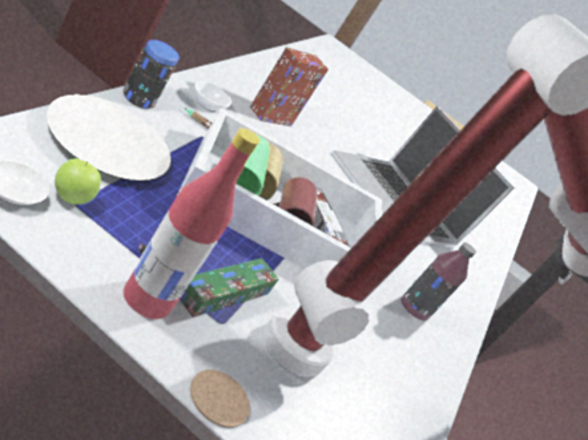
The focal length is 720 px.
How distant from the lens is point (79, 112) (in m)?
1.267

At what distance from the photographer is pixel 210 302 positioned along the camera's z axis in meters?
1.041

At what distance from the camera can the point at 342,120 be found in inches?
77.35

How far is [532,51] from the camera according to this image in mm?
860

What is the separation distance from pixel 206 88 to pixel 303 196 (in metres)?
0.453

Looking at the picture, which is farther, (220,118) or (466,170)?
(220,118)

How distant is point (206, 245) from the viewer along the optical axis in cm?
92.8

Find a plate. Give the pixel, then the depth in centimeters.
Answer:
(108, 137), 126.6 centimeters

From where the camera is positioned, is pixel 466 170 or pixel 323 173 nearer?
pixel 466 170

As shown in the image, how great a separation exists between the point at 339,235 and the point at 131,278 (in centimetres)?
48.4

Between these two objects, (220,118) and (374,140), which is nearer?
(220,118)

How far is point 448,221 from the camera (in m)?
1.730

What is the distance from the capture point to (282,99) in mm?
1659

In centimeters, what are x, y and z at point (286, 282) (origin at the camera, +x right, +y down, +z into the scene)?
(-1.3, 10.7, 123.8)

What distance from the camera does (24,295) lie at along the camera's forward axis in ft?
6.759

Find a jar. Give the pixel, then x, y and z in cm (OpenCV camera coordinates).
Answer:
(150, 75), at (-27.7, -28.2, 137.3)

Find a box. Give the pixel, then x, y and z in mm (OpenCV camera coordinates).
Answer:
[228, 287], at (-98, 101, 1072)

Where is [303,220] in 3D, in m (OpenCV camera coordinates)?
(0.018, 0.000, 1.347)

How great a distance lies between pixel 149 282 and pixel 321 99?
3.800 ft

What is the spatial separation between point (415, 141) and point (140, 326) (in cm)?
106.1
